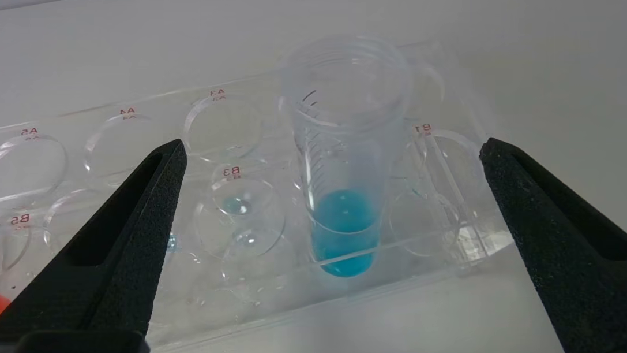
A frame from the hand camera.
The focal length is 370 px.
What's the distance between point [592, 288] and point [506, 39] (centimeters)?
24.0 centimeters

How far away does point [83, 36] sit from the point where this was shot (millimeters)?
258 millimeters

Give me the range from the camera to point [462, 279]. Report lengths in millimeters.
193 millimeters

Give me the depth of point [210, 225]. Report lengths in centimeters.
19.8 centimeters

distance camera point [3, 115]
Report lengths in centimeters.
22.9 centimeters

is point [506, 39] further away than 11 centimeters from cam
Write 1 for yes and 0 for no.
1

